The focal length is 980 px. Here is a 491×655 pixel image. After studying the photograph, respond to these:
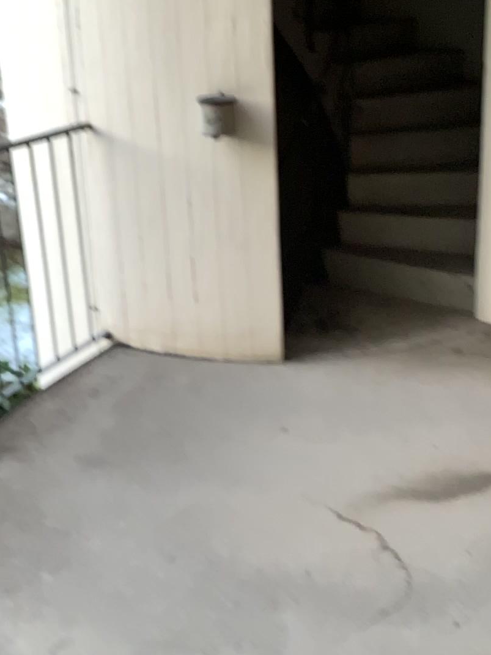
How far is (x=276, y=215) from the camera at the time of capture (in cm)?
411

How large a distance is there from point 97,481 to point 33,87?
6.42 feet

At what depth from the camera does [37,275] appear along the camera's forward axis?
431 cm

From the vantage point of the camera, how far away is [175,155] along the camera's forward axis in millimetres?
4069

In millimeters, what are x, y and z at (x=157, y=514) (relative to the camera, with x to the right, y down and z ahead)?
(-274, 577, 3083)

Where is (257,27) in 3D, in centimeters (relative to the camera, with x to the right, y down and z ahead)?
(5, -118, 380)

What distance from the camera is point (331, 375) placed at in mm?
4111

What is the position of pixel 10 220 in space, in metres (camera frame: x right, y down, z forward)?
(-0.92, -0.42, 3.81)

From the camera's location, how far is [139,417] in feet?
12.3

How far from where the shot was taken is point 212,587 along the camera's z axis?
2.71 metres

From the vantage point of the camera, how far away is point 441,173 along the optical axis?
4666mm

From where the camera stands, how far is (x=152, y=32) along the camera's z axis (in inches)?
154

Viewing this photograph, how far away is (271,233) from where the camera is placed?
13.4 ft

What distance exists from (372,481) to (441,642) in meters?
0.83
